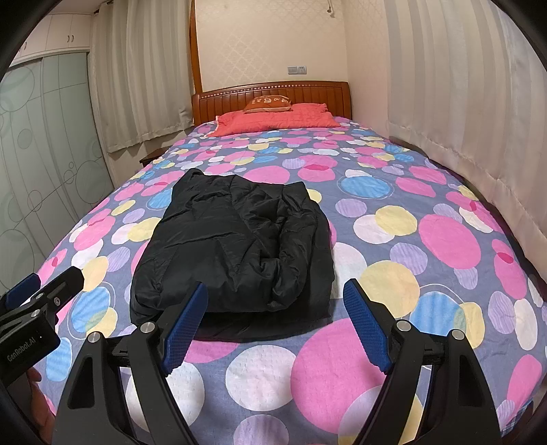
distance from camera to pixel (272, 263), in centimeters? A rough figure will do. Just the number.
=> 23
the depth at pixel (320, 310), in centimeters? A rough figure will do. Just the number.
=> 24
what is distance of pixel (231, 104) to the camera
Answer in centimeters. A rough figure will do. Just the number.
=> 162
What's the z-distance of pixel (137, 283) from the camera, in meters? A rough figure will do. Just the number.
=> 0.21
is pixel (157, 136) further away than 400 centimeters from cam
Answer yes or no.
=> no
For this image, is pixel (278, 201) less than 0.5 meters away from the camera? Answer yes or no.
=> yes
